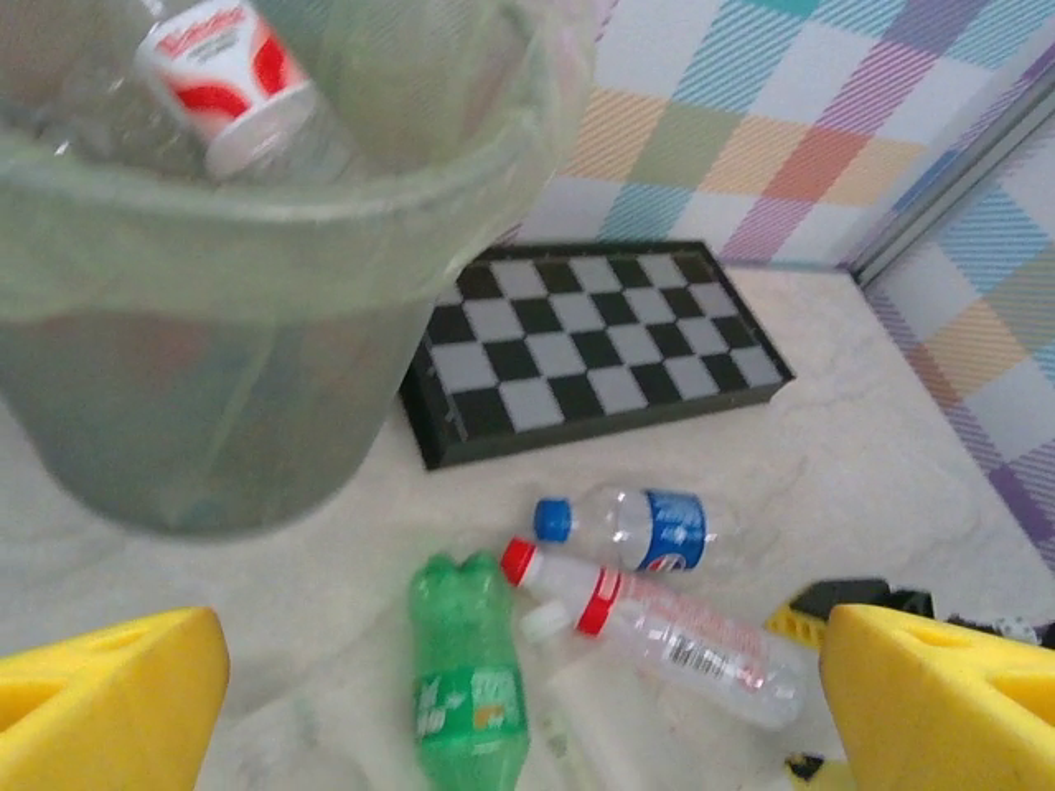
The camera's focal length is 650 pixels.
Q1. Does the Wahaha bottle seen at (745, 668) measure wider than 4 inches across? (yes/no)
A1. no

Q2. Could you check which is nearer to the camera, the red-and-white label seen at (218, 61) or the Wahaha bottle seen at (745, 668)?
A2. The red-and-white label is closer to the camera.

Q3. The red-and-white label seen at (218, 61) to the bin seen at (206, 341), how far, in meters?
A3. About 0.130 meters.

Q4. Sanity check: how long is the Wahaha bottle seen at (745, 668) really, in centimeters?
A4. Roughly 20.2 centimeters.

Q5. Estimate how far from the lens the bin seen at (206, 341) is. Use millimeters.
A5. Somewhere near 239 millimeters.

